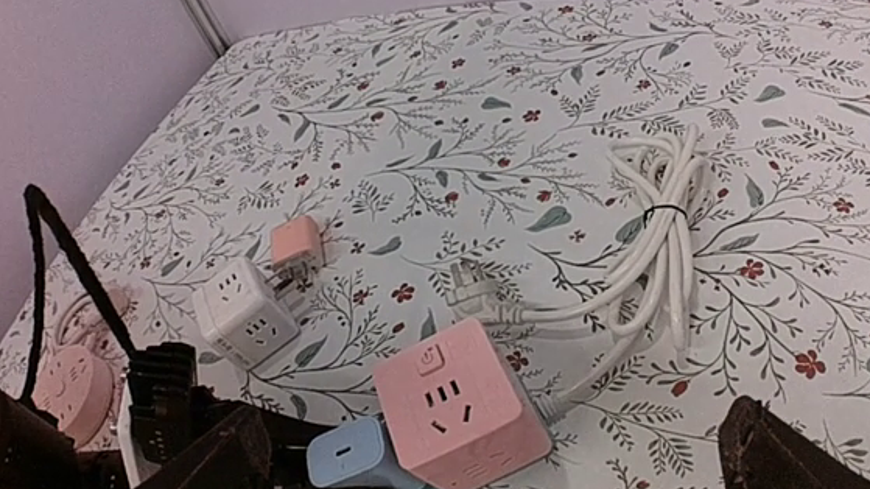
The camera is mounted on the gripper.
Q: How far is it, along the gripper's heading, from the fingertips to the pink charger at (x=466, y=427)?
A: 79 millimetres
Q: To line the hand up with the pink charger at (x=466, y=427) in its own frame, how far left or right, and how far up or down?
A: 10 millimetres left, 99 millimetres down
